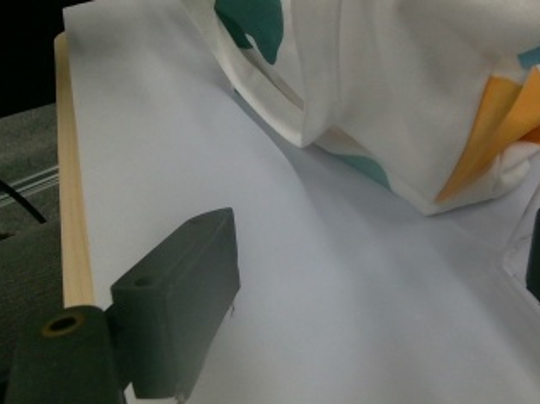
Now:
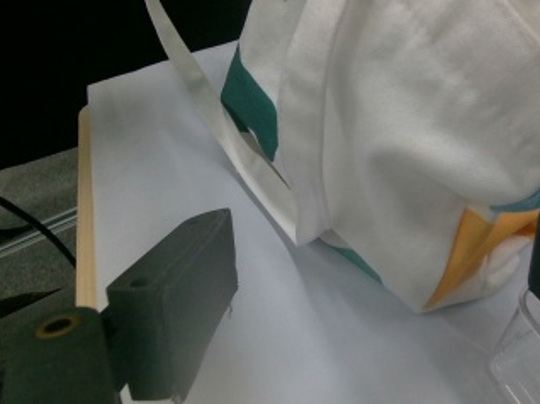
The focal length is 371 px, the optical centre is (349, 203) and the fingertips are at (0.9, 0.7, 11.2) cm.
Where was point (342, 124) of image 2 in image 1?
out of view
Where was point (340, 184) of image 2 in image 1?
[354, 57]
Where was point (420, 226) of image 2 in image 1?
[443, 92]
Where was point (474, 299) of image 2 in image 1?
[485, 200]
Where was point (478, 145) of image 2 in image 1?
out of view
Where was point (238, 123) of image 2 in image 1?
[234, 31]
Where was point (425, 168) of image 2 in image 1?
[456, 11]
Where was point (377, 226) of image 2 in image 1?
[394, 100]
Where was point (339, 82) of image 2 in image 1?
out of view
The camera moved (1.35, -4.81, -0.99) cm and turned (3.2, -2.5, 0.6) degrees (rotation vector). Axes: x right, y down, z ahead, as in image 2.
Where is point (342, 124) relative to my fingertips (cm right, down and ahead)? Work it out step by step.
In image 1: out of view, so can't triangulate
Depth by eye ≈ 16.2 cm
Right of the camera = (x − centre x) × depth / focal length = (342 − 349) × 16.2 / 371 = -0.3 cm
Down from the camera = (y − centre y) × depth / focal length = (124 − 203) × 16.2 / 371 = -3.4 cm
Offset = (right, down, depth) − fingertips = (-0.3, -3.4, 16.2) − (0.9, 0.7, 11.2) = (-1.2, -4.1, 5.0) cm
Would closing now pinch that exact spot? no
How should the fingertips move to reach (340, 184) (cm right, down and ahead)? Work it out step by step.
In image 1: (354, 57)
Lens distortion: small
Without the rotation = (354, 57) rotated by (-3.2, 2.5, -0.6) degrees = (369, 80)
Shift in y = 80 − 184 = -104 px
Pixels from centre = 80 − 203 = -123 px
Depth = (focal length × move down − pixels from centre × move ahead) / shift = (371 × (-4.81) − (-123) × (-0.99)) / (-104) = (-1784.51 − 121.77) / (-104) = -1906.28 / (-104) = 18.3 cm
Right of the camera = (x − centre x) × depth / focal length = (340 − 349) × 18.3 / 371 = -0.4 cm
Down from the camera = (y − centre y) × depth / focal length = (184 − 203) × 18.3 / 371 = -0.9 cm
Offset = (right, down, depth) − fingertips = (-0.4, -0.9, 18.3) − (0.9, 0.7, 11.2) = (-1.3, -1.6, 7.1) cm
Would closing now pinch that exact spot? no
